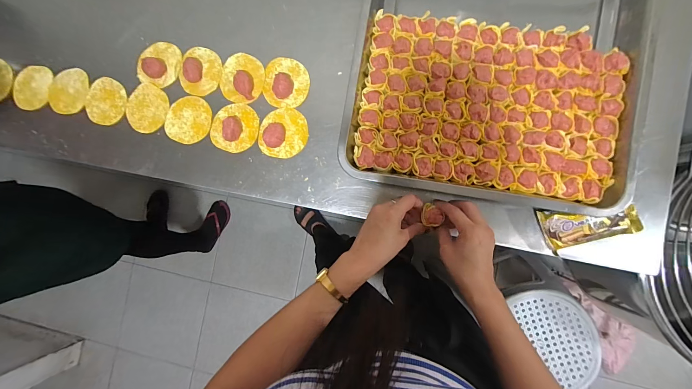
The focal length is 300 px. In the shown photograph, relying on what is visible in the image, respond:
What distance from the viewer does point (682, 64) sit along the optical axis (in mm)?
427

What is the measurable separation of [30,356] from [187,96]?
5.981ft

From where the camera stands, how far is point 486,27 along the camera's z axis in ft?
1.420

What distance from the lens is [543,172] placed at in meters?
0.419

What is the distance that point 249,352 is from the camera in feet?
1.096

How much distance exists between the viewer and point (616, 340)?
1.112 meters

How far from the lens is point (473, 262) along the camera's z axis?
0.369 meters

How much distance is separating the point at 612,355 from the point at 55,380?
92.58 inches

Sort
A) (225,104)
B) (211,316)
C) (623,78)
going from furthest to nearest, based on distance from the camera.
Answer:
(211,316) → (225,104) → (623,78)

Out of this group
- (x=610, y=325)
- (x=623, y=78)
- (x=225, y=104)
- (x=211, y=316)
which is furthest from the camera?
(x=211, y=316)

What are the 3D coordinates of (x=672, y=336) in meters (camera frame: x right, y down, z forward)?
(0.635, 0.276, 0.577)

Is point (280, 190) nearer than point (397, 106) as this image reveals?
No

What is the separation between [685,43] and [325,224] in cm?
103.4

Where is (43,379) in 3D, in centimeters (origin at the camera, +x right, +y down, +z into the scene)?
(-132.3, 81.3, 129.9)

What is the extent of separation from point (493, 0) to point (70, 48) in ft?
2.791

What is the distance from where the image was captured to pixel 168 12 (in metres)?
0.533

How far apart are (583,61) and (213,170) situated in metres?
0.586

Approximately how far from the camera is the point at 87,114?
1.781 ft

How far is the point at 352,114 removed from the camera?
440mm

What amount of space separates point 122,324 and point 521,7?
193.5 centimetres

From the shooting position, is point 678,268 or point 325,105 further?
point 678,268

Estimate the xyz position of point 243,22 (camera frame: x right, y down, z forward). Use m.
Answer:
(-0.178, -0.299, 0.516)

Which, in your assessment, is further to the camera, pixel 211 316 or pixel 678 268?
pixel 211 316
